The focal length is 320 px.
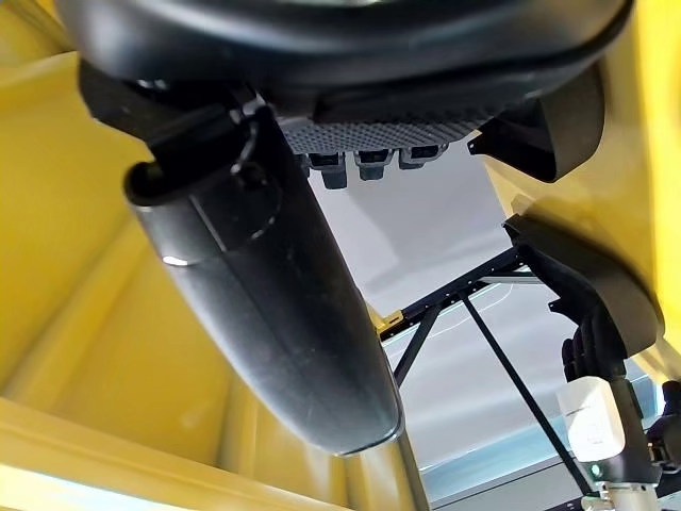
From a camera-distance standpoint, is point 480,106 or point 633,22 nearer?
point 480,106

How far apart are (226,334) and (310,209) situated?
0.104ft

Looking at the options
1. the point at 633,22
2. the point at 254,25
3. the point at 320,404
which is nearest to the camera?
the point at 254,25

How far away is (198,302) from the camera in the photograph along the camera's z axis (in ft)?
0.211

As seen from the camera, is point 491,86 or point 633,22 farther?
point 633,22

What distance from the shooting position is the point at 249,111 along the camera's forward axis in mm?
51

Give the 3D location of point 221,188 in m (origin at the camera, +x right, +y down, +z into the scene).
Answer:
(-0.018, -0.012, 0.050)

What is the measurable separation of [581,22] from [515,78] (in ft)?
0.040

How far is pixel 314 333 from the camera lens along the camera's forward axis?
0.067 metres

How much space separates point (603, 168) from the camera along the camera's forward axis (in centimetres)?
22.5

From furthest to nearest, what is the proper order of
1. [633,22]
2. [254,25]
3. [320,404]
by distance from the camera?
1. [633,22]
2. [320,404]
3. [254,25]

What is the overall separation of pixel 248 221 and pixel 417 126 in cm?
4.3

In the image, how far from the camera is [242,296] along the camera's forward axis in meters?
0.061

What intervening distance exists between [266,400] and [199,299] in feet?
0.106

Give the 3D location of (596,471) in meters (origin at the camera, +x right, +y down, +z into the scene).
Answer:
(0.226, 0.184, 0.281)

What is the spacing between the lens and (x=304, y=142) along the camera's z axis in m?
0.077

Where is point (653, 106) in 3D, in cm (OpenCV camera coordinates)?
(16.0, -8.0, 16.4)

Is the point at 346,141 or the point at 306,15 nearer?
the point at 306,15

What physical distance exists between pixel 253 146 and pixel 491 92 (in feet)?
0.151

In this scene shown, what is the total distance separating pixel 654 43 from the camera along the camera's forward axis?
0.461 ft

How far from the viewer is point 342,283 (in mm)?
70

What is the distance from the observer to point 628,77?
0.541 feet

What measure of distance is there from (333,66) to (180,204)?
0.035 m
